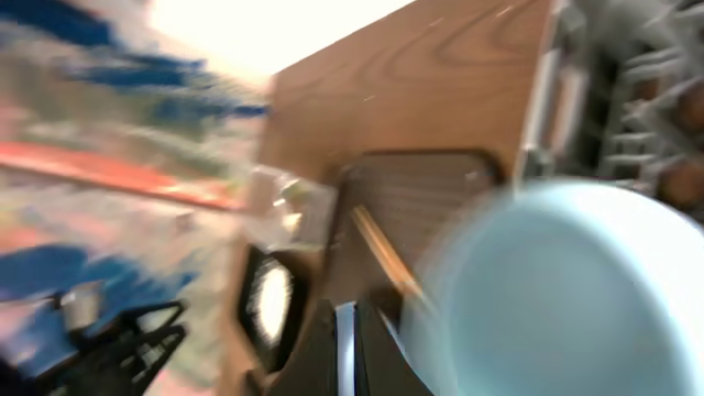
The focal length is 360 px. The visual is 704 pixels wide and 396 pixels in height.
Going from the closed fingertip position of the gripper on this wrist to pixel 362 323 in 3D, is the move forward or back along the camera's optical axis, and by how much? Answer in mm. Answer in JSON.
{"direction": "back", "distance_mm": 18}

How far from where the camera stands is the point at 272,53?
96.3cm

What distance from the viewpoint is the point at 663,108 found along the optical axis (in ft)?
0.795

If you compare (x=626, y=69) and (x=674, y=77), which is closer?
(x=674, y=77)

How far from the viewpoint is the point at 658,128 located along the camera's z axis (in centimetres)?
19.7

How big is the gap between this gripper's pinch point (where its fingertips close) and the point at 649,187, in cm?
25.2

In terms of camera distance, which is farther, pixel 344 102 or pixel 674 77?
pixel 344 102

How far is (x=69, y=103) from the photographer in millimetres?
861

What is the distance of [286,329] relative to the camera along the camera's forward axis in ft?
2.032

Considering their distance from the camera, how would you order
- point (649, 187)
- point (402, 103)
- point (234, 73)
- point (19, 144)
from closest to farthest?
point (649, 187)
point (402, 103)
point (19, 144)
point (234, 73)

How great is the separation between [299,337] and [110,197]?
0.659m

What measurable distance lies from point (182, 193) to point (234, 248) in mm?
221

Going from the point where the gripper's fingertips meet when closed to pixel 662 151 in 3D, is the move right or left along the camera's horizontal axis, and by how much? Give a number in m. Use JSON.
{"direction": "right", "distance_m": 0.211}

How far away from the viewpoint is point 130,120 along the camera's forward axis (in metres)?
0.927

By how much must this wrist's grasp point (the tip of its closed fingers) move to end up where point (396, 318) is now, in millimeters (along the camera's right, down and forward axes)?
(58, 114, 338)

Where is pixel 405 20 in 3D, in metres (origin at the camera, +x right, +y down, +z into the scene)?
(0.088, -0.274, 0.555)

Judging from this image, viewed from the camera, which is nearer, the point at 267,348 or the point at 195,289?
the point at 267,348

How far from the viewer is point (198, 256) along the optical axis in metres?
1.048

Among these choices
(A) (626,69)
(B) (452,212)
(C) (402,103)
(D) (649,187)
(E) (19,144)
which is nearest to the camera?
(D) (649,187)

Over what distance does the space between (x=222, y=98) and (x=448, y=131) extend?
2.623 ft

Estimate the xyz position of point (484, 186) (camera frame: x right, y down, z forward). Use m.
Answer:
(0.139, -0.010, 0.365)

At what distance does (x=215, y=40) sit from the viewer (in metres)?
0.981

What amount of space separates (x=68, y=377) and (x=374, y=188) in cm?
42.1

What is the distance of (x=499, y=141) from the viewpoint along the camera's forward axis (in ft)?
1.200

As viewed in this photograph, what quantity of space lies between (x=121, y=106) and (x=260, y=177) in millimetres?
414

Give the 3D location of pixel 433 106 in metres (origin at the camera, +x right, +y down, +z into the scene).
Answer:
(0.110, -0.116, 0.461)

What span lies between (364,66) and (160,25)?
642 mm
